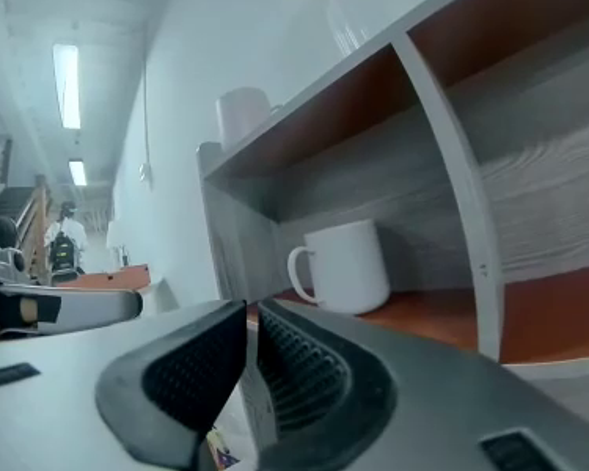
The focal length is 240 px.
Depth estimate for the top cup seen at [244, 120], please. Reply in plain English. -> In this image, the depth of the top cup seen at [244, 120] is roughly 29 cm.
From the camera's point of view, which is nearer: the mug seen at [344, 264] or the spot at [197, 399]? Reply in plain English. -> Measured from the camera, the closer of the mug seen at [344, 264] and the spot at [197, 399] is the spot at [197, 399].
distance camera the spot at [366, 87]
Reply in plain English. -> The distance from the camera to the spot at [366, 87] comes out to 17 cm.
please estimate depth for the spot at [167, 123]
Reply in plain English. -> Relative to the camera, the spot at [167, 123] sits at a depth of 88 cm.
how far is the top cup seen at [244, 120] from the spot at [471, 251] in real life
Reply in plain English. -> The distance separating the spot at [471, 251] and the top cup seen at [244, 120] is roughly 28 cm.
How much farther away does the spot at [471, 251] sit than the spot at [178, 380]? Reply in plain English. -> The range offset of the spot at [471, 251] beyond the spot at [178, 380] is 5 cm.
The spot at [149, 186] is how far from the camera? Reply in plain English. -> The camera is separated from the spot at [149, 186] by 122 cm.
